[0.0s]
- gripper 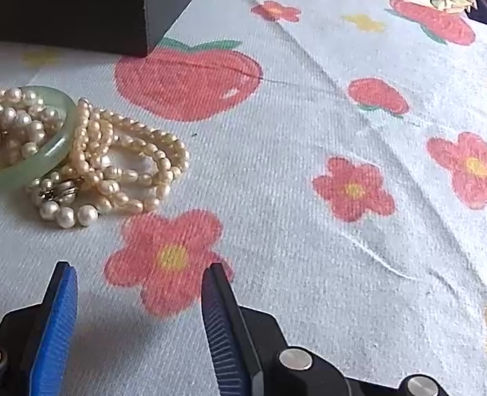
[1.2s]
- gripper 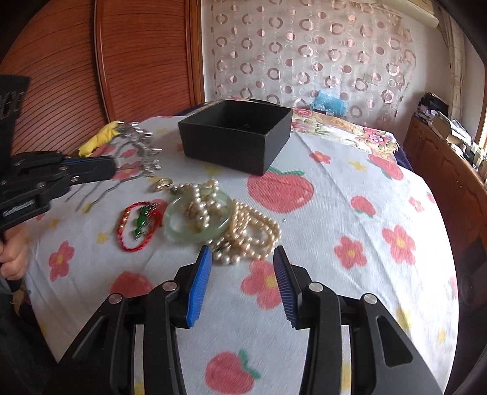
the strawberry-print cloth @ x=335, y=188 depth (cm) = 22
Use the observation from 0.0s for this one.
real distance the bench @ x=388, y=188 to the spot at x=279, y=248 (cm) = 6
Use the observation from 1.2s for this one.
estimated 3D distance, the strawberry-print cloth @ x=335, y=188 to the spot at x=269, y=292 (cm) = 15
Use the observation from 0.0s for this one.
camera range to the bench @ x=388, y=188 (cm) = 18
